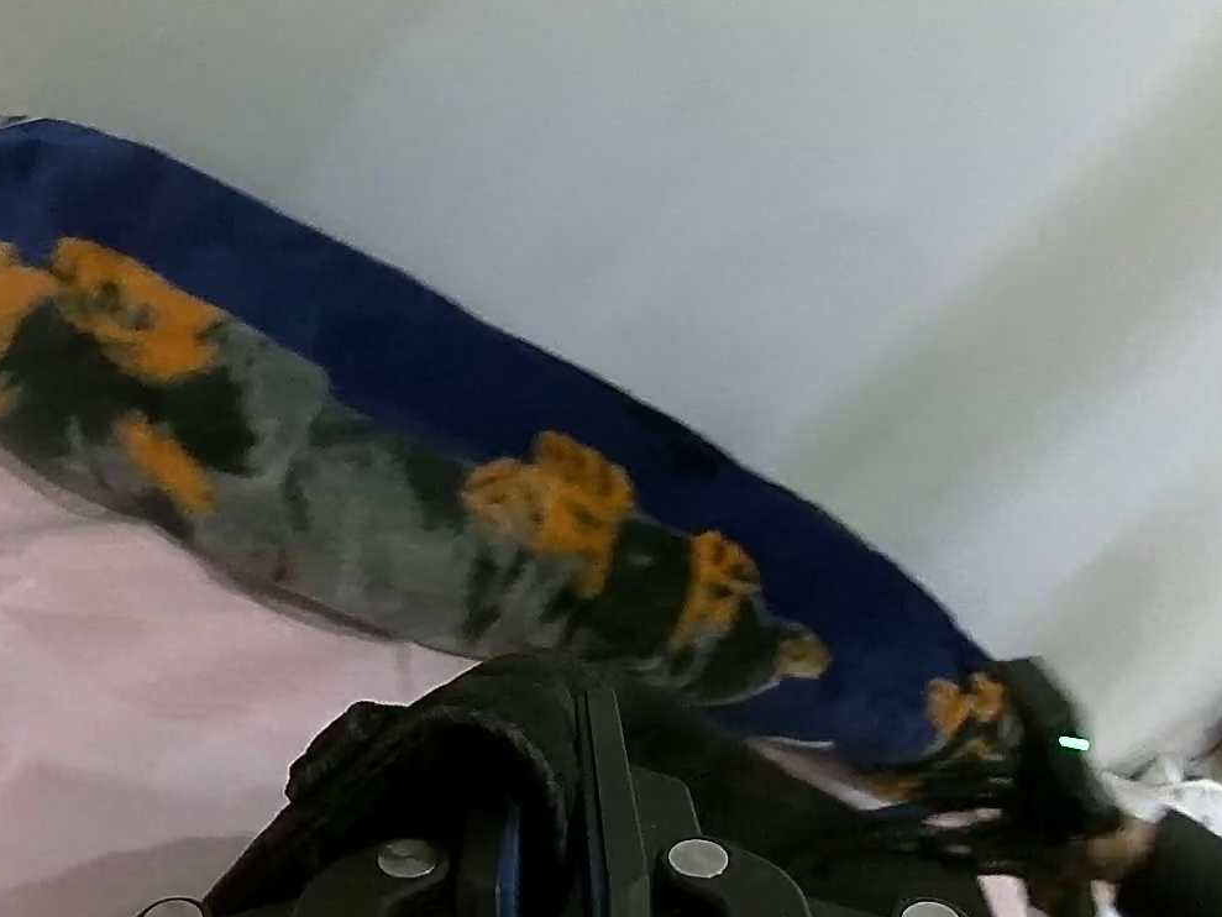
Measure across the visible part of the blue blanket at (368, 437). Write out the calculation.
Actual span ~ 12.5 cm
Opposite edges: (293, 589), (439, 297)
Span in the image = sqrt((439 - 293)**2 + (589 - 297)**2) = 326 px
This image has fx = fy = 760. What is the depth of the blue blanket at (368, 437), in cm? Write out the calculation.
Distance = focal length * actual span / span in the image = 760 * 12.5 / 326 = 29.1 cm
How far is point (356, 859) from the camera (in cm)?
7.7
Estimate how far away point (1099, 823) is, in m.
0.335
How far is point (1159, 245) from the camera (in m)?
0.416
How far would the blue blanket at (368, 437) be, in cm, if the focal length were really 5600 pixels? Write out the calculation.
Distance = focal length * actual span / span in the image = 5600 * 12.5 / 326 = 214.7 cm
